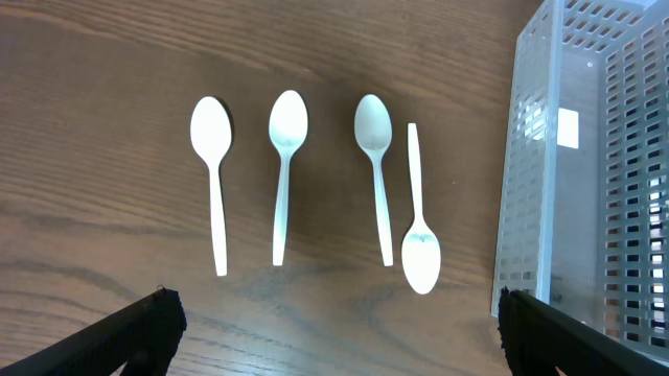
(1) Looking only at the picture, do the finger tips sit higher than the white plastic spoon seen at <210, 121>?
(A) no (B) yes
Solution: A
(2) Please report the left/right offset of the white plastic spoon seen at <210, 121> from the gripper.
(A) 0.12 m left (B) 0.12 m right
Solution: A
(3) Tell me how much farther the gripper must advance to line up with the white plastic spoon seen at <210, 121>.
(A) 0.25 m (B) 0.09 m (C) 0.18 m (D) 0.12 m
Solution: A
